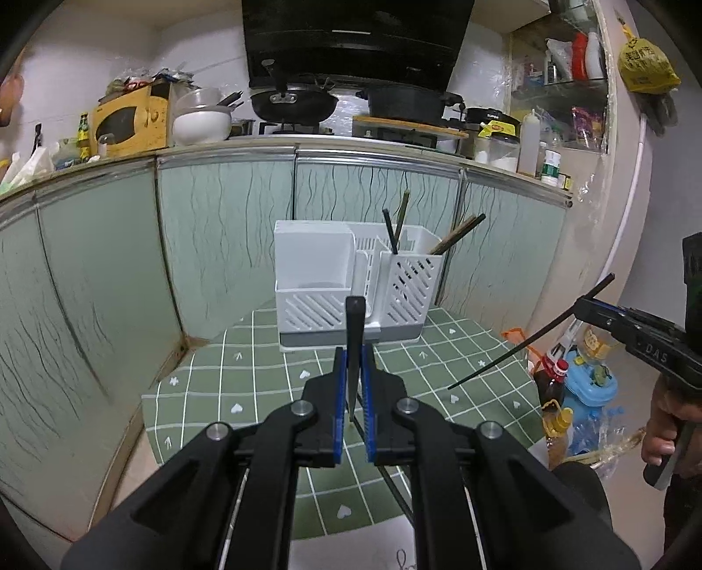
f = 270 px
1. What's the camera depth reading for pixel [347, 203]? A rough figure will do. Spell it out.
Twenty-seven inches.
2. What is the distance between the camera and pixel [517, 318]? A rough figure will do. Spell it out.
Thirty-five inches.
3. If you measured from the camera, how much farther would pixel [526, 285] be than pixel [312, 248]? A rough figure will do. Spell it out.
Eighteen inches.
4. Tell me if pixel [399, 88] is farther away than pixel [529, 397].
Yes.
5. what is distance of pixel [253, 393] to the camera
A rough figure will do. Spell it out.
Thirteen inches.
